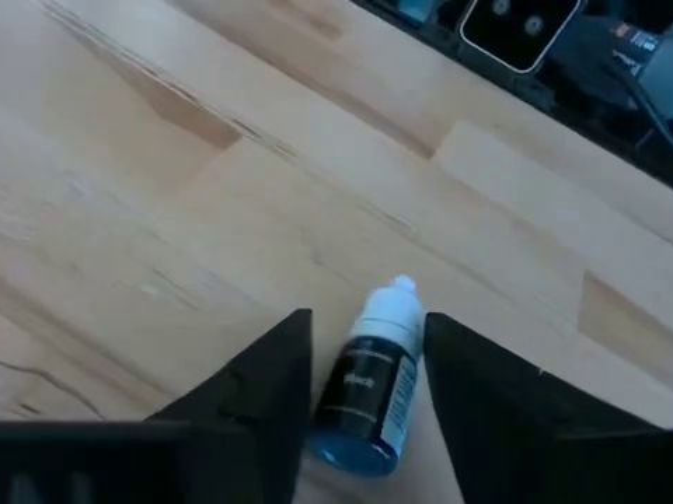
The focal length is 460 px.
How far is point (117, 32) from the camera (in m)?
0.18
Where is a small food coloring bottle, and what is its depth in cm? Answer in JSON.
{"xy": [366, 385], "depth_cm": 8.9}
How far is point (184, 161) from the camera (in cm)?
14.2
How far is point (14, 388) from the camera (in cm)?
8.9
